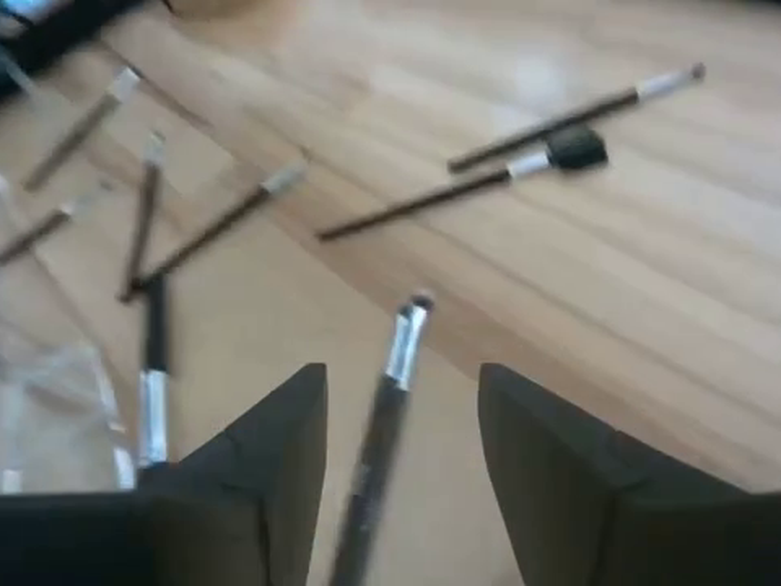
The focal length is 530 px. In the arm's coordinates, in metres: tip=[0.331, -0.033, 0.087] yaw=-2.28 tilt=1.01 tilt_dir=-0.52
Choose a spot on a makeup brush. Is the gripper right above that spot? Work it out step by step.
Makeup brush: pixel (576, 153)
Going straight down, the gripper lands at: (470, 506)
Error right in the image ≈ 0.073 m
Error up in the image ≈ 0.162 m
Image right, in the arm's axes = (cos(yaw), sin(yaw)) = (cos(-2.28), sin(-2.28)) = (-0.651, -0.759)
Image up, in the arm's axes = (-sin(yaw), cos(yaw)) = (0.759, -0.651)
Move = error right * image right + error up * image up = 0.073 * (-0.651, -0.759) + 0.162 * (0.759, -0.651) = (0.075, -0.161) m
New position = tip + move = (0.331, -0.033) + (0.075, -0.161) = (0.406, -0.194) m
Length of the move = sqrt(0.075^2 + (-0.161)^2) = 0.178 m
Lined up (within 0.02 m)? 0.178 >= 0.02, so no
